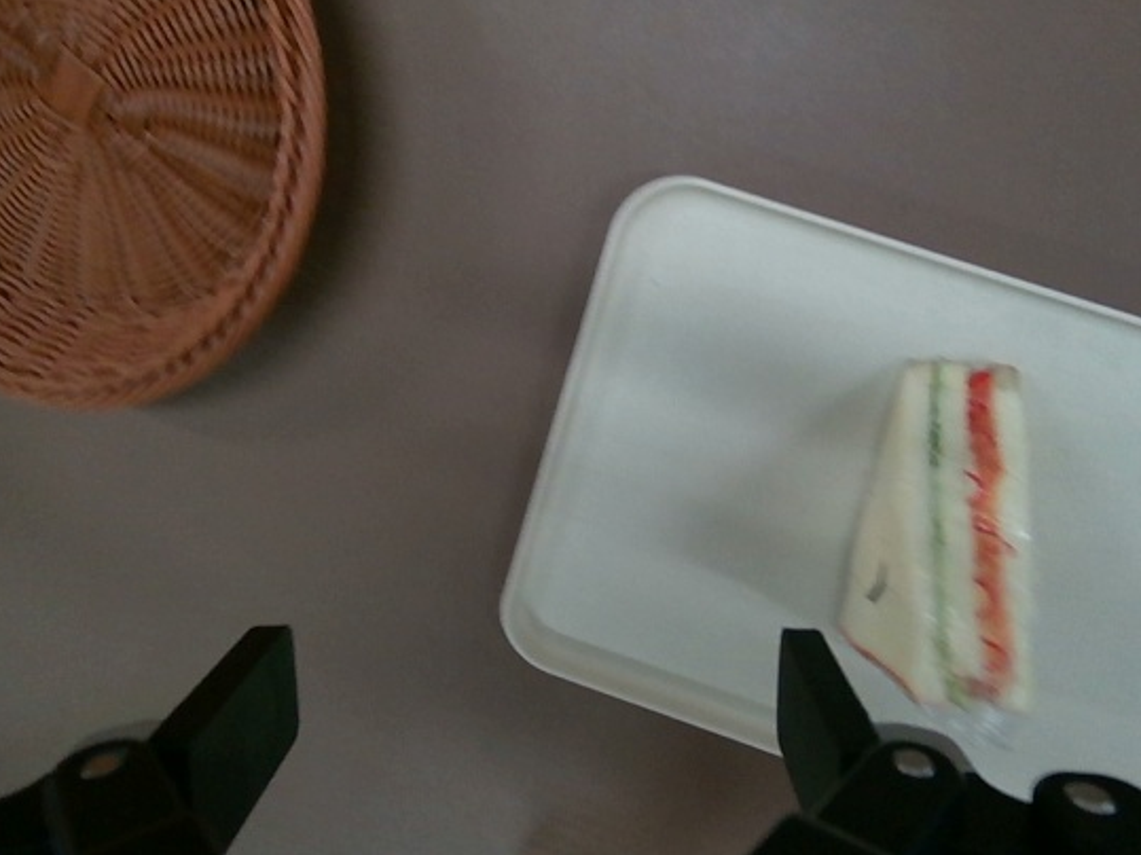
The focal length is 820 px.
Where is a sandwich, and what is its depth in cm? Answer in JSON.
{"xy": [949, 534], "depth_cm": 32.1}
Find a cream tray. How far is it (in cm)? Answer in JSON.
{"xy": [727, 449], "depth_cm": 39.5}
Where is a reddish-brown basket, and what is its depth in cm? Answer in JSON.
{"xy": [92, 111], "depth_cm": 39.6}
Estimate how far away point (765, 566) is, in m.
0.407
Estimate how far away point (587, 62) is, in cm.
36.1
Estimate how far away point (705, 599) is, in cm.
41.7
